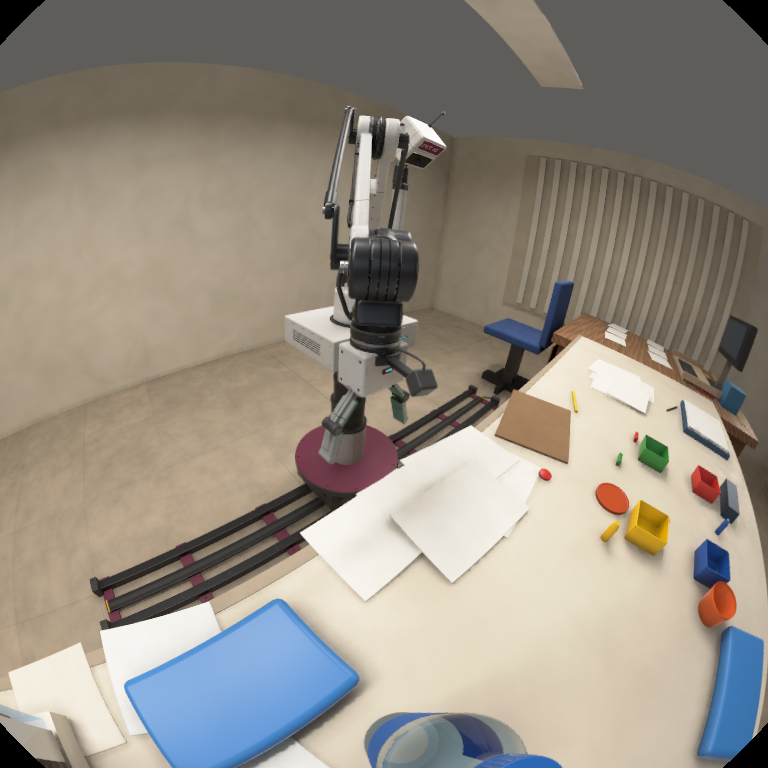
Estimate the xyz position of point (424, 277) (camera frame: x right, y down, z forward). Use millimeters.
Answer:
(585, -1539, 4256)

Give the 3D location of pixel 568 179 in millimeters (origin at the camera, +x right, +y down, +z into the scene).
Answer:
(2128, -2359, 2561)

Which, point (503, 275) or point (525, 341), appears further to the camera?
point (503, 275)

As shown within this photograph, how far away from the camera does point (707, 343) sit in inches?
77.80

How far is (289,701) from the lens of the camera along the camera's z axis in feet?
0.698

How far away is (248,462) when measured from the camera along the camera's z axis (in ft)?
5.171

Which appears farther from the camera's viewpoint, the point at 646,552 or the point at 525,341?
the point at 525,341

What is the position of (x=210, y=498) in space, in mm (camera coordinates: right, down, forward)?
(-875, 578, 1314)

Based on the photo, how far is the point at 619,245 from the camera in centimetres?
245.0

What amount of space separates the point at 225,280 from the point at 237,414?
1.237 metres

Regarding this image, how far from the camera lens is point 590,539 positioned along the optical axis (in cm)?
48.8

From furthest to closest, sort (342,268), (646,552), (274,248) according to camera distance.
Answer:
(274,248)
(646,552)
(342,268)

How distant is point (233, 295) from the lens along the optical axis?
245.4cm

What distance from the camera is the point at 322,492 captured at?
47.22 inches

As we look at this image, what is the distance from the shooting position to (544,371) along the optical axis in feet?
3.894

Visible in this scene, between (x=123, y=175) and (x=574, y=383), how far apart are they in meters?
3.083

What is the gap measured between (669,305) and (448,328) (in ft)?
9.112

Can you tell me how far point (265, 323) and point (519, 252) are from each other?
308.7 centimetres

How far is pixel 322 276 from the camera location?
3060 millimetres

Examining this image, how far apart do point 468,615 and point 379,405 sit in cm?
185.2

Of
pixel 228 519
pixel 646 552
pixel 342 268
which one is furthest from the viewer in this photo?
pixel 228 519

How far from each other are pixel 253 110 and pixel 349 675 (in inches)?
125.63

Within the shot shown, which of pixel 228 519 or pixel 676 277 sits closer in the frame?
pixel 228 519
